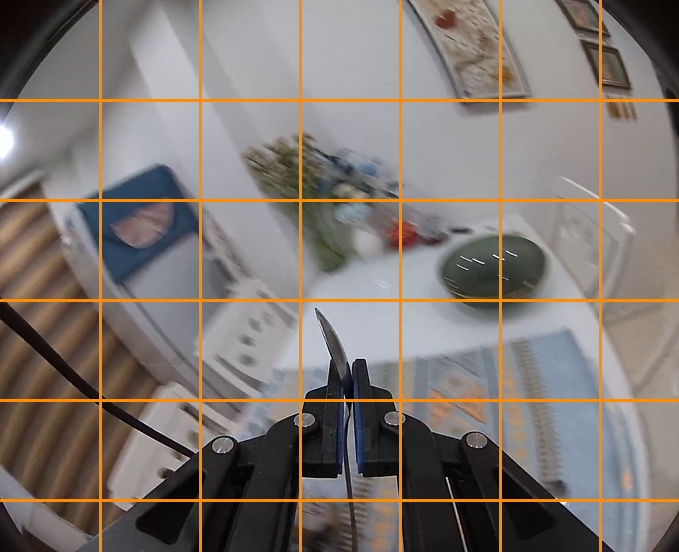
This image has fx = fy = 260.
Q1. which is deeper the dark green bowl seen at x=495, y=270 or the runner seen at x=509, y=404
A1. dark green bowl

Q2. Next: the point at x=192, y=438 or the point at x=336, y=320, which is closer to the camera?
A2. point at x=192, y=438

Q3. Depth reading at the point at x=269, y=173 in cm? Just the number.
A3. 74.0

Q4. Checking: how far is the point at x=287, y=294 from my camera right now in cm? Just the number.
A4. 98.4

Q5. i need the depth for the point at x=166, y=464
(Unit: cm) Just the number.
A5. 40.5

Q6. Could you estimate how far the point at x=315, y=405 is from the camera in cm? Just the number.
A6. 9.0

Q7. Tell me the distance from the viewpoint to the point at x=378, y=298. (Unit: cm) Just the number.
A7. 71.4

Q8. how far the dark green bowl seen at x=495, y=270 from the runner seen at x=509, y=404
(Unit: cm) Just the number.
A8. 33.9

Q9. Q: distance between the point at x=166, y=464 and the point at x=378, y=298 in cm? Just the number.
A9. 69.6

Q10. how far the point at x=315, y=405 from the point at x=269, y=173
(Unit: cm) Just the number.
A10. 81.7

